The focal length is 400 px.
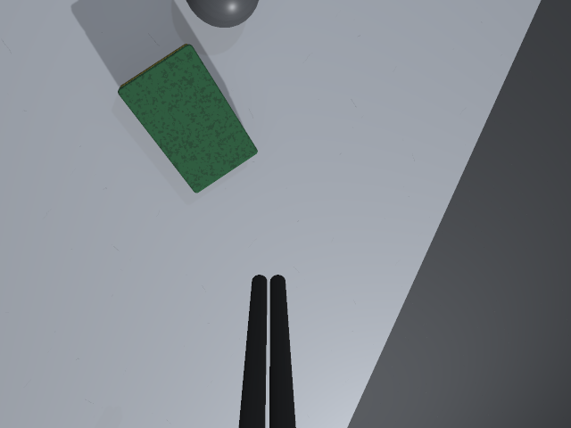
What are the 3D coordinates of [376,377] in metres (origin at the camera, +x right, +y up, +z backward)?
(0.395, -0.714, -1.725)

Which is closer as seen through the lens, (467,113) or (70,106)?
(70,106)

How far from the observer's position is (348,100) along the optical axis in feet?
1.253

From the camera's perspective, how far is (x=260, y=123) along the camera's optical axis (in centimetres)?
36.5

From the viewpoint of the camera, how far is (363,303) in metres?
0.493

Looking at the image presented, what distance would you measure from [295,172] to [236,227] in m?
0.081

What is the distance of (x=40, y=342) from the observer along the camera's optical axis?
0.384m

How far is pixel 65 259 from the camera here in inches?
14.17

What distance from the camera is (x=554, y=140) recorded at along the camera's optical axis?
1496 mm

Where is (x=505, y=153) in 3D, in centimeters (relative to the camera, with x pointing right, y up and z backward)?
(80.6, 22.1, -144.9)

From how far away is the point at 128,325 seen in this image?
406mm

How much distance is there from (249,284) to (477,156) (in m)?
1.256

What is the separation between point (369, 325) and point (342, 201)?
0.185 m

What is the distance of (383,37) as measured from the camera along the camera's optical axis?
0.368 metres

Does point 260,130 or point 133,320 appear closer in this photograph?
point 260,130

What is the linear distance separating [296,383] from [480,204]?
1.262 metres

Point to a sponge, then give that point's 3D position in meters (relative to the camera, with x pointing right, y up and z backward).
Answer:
[188,118], at (-0.077, 0.077, -0.317)

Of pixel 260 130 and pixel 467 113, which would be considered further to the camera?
pixel 467 113
